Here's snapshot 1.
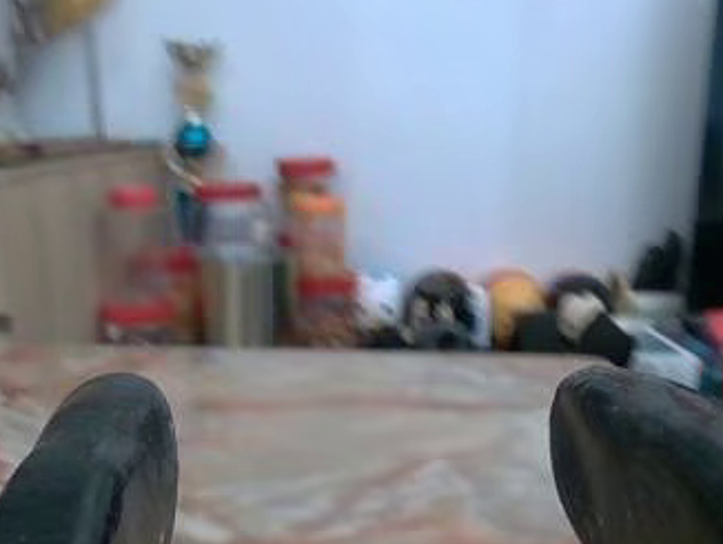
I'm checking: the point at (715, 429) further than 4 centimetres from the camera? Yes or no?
Yes
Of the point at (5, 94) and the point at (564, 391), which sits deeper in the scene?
The point at (5, 94)
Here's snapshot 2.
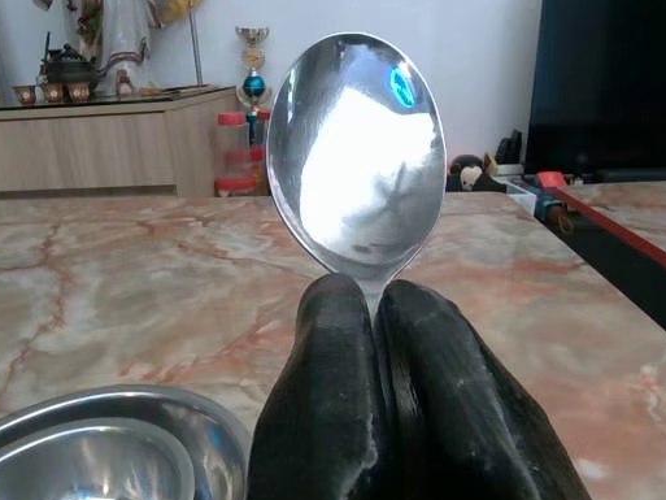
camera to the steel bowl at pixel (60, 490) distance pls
24.3 centimetres
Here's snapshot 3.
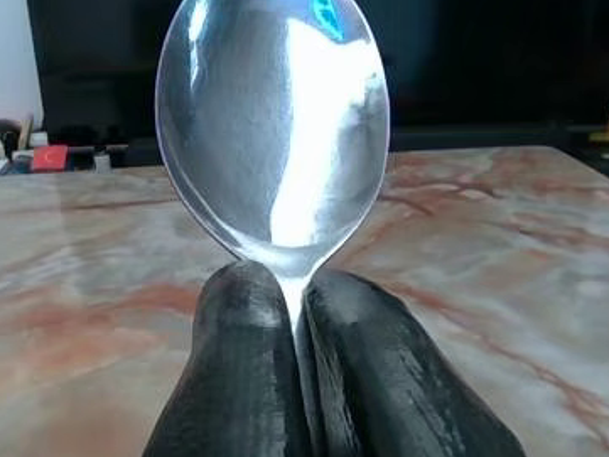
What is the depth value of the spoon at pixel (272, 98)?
11.7 centimetres
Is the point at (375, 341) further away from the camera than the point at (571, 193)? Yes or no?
No
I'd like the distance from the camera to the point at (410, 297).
45.0 centimetres
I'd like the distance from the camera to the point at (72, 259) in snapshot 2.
63.9 centimetres
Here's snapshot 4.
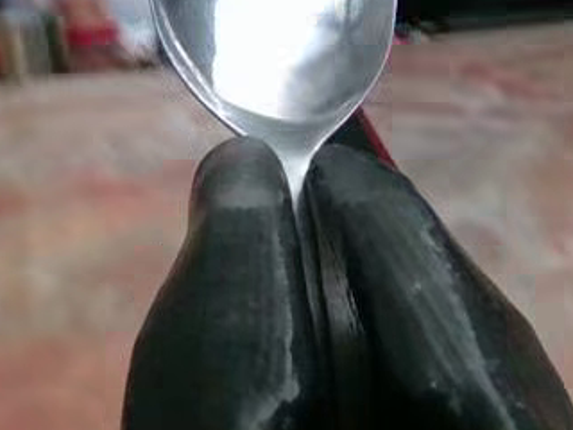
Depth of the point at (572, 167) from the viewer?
51.7 centimetres
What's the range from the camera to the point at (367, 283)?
7.0 centimetres
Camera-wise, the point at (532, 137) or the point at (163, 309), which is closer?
The point at (163, 309)
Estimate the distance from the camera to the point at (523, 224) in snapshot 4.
44.9 centimetres
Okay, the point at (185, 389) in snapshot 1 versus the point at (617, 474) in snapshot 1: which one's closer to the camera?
The point at (617, 474) in snapshot 1
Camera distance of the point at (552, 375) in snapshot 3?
36.6 centimetres
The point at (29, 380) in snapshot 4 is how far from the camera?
34.0 centimetres
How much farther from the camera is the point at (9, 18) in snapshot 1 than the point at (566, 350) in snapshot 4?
91.5 centimetres
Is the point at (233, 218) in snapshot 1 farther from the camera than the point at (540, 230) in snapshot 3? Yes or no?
Yes
